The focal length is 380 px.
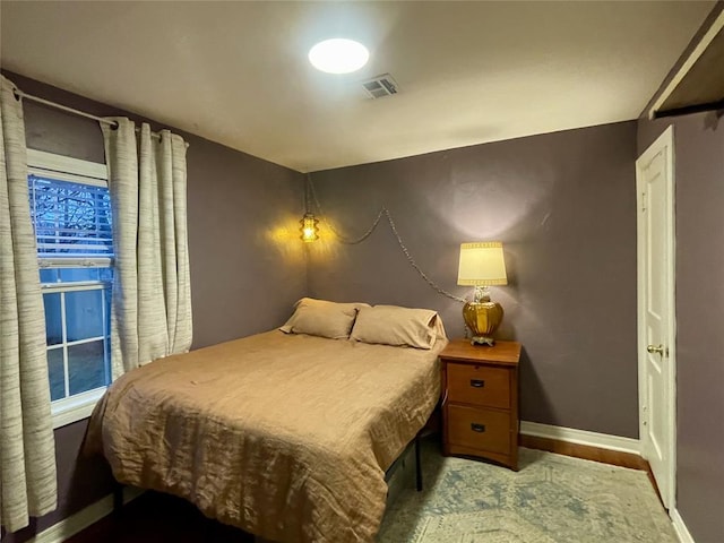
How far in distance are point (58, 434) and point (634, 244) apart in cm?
355

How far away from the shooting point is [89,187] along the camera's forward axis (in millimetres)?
2094

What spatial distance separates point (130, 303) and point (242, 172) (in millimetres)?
1375

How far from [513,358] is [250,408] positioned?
1.65 meters

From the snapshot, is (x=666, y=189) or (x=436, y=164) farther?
(x=436, y=164)

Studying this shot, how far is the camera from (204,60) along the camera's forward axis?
5.37ft

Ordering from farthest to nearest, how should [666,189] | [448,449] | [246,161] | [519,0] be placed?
[246,161]
[448,449]
[666,189]
[519,0]

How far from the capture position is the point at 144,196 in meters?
2.23

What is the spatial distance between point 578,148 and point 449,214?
0.99 m

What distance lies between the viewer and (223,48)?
154 cm

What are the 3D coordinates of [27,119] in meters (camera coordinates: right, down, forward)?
(-1.59, -0.73, 1.80)

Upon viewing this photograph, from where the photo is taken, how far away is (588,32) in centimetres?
149

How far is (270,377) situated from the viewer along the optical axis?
6.62ft

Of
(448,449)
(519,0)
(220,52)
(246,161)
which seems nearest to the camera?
(519,0)

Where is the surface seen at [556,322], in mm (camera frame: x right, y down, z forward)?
(1406, 373, 2738)

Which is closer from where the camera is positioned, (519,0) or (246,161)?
(519,0)

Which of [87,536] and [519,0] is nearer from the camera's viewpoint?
[519,0]

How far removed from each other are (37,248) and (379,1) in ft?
6.31

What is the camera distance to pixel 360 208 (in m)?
3.45

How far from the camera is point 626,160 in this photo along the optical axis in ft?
8.23

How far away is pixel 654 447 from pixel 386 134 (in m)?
2.59

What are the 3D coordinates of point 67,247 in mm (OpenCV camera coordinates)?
(-1555, -128, 1995)

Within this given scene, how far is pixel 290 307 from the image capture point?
140 inches
